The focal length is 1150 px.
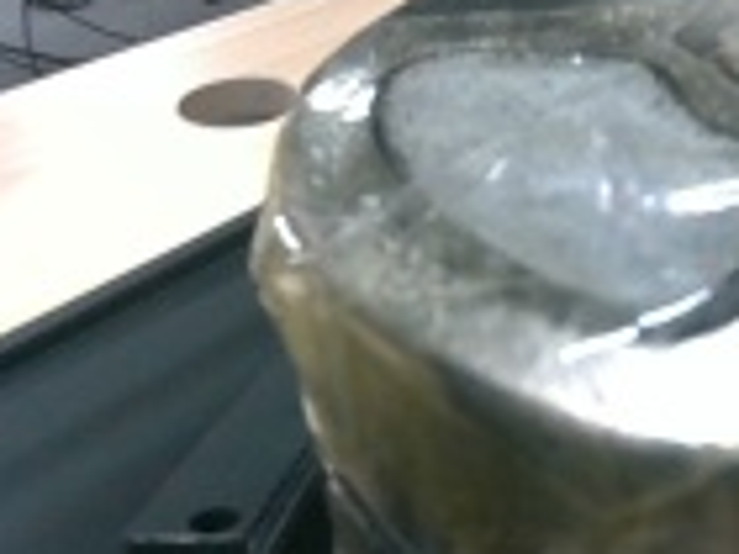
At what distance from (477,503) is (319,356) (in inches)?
0.47

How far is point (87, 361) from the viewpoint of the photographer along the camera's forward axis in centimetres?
33.5

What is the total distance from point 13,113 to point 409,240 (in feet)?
1.512

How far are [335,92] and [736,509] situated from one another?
0.038 metres

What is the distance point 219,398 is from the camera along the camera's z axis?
312 mm

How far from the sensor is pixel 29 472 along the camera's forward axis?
29.8 cm

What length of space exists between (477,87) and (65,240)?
35.5cm

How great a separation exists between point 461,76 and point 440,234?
16 millimetres

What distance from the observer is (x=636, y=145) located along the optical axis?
0.063 meters

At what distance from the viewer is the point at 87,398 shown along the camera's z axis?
12.57 inches

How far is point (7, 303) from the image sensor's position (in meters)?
0.381

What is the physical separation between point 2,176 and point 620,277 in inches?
16.65

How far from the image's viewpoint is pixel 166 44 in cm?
54.5

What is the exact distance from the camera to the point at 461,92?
7.0 cm

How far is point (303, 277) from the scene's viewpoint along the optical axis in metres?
0.060

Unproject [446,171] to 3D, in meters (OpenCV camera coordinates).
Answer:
(0.004, -0.006, 0.063)

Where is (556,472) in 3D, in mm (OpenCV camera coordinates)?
(8, 9, 50)

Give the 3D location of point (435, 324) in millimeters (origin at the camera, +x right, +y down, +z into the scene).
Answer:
(3, 2, 54)
